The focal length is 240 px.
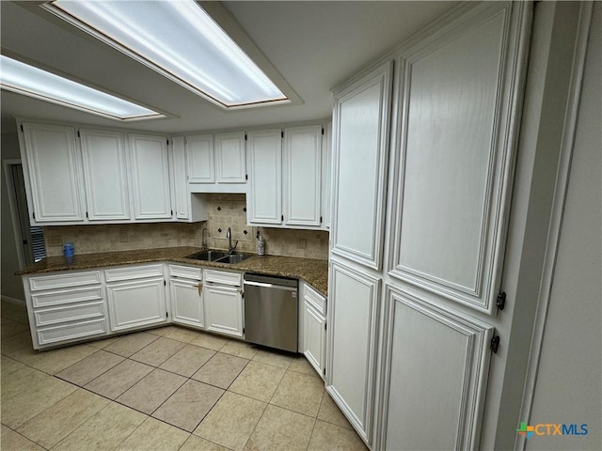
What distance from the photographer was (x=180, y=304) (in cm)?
291

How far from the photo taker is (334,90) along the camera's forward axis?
5.44ft

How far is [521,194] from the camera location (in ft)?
2.53

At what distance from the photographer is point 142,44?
123 cm

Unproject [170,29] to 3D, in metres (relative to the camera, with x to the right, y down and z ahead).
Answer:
(-0.61, -0.92, 1.12)

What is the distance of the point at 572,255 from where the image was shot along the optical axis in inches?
27.9

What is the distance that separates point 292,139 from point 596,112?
2.14 metres

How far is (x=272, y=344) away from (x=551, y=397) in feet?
7.12

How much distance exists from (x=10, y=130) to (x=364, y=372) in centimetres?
467

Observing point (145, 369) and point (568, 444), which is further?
point (145, 369)

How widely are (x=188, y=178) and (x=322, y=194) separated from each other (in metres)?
1.77

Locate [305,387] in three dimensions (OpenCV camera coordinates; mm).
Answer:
(37, 1419, 2086)

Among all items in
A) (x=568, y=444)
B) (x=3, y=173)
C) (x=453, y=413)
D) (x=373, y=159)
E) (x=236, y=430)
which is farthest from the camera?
(x=3, y=173)

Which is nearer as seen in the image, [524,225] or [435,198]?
[524,225]

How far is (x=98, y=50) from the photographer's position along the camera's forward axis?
1250 mm

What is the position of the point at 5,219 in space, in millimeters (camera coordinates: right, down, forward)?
(-4012, -83, 3234)

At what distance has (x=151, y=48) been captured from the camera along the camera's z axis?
1.26m

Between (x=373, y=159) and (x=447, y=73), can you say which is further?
(x=373, y=159)

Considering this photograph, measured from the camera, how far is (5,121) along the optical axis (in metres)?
2.63

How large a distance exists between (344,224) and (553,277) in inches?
39.8

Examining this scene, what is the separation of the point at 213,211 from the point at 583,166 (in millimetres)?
3323

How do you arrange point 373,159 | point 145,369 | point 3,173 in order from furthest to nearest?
1. point 3,173
2. point 145,369
3. point 373,159

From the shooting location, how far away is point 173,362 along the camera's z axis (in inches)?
93.8
